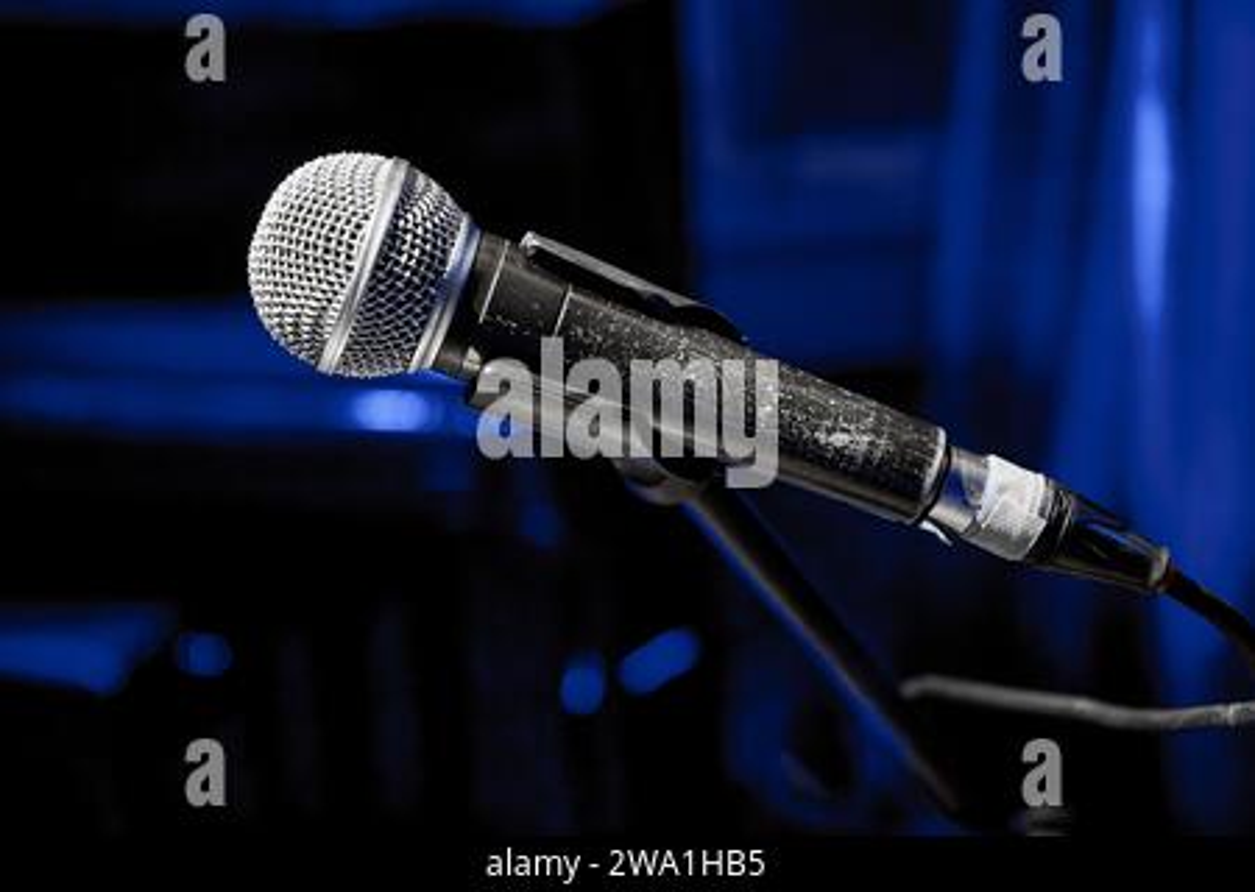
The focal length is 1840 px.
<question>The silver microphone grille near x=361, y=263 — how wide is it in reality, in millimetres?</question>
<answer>Approximately 49 millimetres.</answer>
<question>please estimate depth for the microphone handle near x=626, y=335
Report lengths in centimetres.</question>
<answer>Around 42 centimetres.</answer>
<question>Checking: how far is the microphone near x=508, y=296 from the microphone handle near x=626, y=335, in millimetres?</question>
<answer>Roughly 28 millimetres in a straight line.</answer>
